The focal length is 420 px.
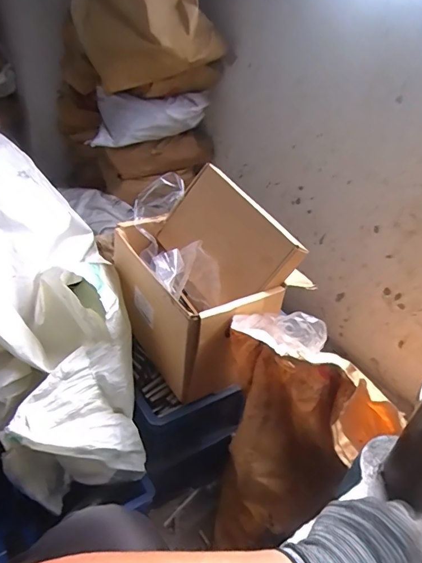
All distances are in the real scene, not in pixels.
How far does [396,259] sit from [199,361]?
0.65 meters

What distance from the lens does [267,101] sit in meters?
1.27

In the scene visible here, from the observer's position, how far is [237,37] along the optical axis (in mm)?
1243

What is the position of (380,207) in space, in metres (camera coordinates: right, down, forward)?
(0.427, -0.185, 1.067)

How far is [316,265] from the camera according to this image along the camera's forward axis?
1288mm

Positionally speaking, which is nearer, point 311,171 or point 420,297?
point 420,297

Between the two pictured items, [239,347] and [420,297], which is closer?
[239,347]

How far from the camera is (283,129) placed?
4.141 ft

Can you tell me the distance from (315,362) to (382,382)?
75.0 centimetres

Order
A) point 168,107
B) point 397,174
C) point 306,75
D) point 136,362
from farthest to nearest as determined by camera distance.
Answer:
point 168,107, point 306,75, point 397,174, point 136,362

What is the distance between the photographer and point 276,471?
28.29 inches

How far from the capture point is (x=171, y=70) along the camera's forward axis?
119.5 cm

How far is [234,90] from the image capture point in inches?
53.27

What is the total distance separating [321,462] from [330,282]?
24.61 inches

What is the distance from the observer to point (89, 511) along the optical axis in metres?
0.41

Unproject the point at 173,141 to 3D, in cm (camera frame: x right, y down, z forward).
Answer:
(-12.3, -45.7, 137.9)

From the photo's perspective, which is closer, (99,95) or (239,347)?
(239,347)

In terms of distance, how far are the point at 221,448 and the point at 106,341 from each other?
34.4 cm

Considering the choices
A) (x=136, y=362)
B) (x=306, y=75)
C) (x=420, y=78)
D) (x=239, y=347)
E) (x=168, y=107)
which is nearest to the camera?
(x=239, y=347)

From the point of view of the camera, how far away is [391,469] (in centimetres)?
47.7

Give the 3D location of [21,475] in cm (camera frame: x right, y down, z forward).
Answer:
(-32.9, 33.8, 73.6)

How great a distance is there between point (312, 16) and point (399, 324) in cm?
81.3

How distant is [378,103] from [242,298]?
62.4 cm
